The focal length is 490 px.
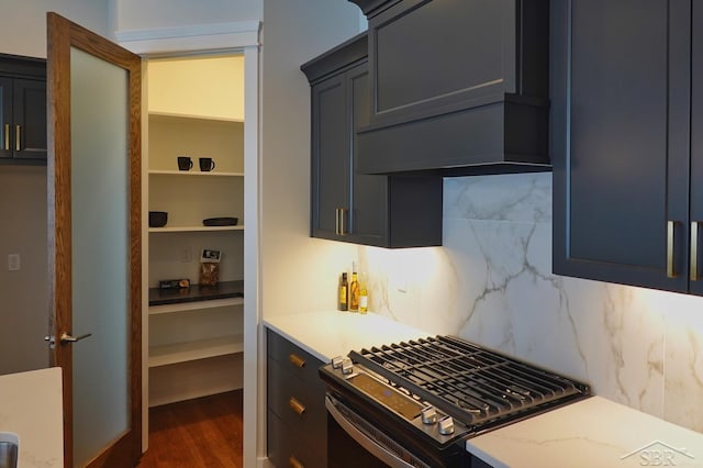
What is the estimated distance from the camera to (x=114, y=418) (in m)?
2.63

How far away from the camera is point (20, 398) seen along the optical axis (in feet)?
4.71

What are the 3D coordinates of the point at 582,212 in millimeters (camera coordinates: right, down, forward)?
(617, -57, 1300)

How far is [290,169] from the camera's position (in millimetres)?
2719

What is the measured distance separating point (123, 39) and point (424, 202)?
195 cm

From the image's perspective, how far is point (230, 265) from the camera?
399cm

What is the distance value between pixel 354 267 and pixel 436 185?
2.84ft

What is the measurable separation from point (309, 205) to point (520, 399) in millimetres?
1655

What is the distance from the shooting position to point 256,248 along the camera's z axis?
265 cm

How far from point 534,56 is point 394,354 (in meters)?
1.19

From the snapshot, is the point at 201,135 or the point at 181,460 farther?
the point at 201,135

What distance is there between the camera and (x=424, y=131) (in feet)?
5.37

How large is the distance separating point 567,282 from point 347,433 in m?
0.95

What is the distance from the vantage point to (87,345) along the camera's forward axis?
240cm

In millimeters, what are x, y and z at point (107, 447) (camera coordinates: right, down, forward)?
(-1274, 1114, 2539)

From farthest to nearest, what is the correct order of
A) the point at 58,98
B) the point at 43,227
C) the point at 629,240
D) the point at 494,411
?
the point at 43,227, the point at 58,98, the point at 494,411, the point at 629,240

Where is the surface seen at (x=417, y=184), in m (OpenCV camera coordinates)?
(0.30, -0.23, 2.22)

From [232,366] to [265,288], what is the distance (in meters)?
1.57

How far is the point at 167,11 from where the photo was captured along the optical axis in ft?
8.89

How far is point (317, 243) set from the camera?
282 cm

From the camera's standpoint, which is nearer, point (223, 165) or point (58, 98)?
point (58, 98)

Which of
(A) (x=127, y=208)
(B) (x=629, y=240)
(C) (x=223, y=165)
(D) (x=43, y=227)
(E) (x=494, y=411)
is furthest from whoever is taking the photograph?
(C) (x=223, y=165)

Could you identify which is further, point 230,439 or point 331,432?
point 230,439
